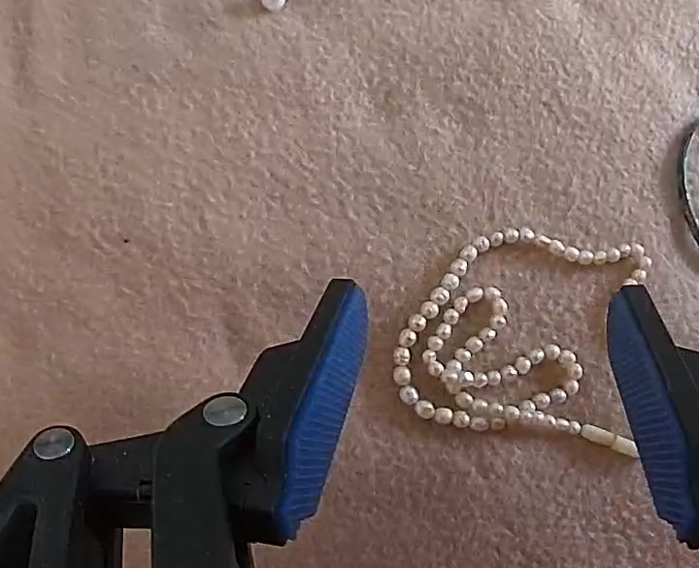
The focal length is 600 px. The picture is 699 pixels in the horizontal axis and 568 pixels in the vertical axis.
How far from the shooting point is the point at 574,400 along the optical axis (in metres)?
0.15

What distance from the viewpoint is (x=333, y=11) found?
17.6 centimetres

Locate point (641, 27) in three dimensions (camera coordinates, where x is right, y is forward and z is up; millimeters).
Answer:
(103, 181, 90)

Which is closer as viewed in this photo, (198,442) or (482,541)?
(198,442)

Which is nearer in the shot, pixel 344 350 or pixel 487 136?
pixel 344 350

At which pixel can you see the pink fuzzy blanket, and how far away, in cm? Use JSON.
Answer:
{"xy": [93, 116], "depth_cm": 16.2}

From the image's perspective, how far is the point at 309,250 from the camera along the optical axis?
0.516ft

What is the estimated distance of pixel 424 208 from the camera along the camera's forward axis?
16.1 cm

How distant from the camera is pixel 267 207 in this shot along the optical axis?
0.16 m

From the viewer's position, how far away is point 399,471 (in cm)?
14.5

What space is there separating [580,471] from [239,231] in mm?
109

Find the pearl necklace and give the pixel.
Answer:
[492,377]

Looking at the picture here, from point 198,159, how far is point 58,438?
0.10m

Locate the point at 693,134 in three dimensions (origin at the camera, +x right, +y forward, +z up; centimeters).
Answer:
(11.4, 17.2, 4.7)

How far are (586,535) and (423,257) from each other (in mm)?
88

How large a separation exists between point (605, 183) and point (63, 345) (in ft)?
0.53

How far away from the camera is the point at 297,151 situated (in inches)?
6.43

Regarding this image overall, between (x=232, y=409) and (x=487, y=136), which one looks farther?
(x=487, y=136)

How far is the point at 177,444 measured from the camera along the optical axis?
8.0 centimetres
